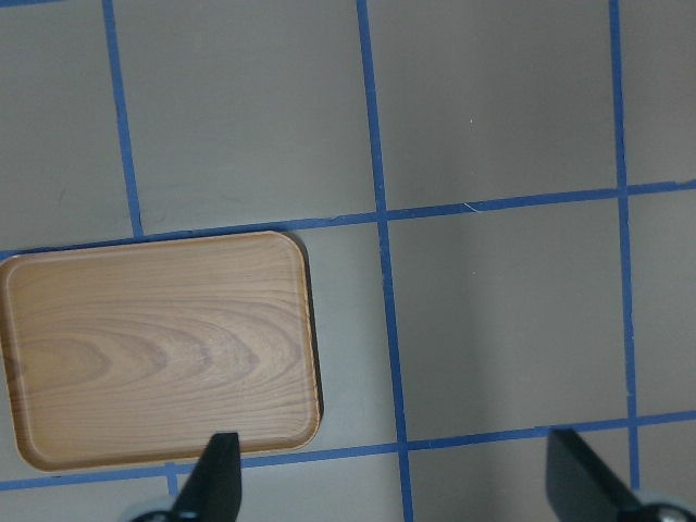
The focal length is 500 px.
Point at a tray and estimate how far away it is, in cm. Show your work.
Position in the image: (151, 348)
Edge pixels: (148, 242), (169, 460)
Size in the image = √((169 − 148)² + (460 − 242)²) = 219 px
Actual size ≈ 22.7 cm
Depth = focal length × actual size / size in the image = 500 × 22.7 / 219 = 51.8 cm
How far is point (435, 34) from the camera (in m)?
0.490
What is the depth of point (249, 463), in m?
0.526
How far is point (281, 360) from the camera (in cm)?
51.6
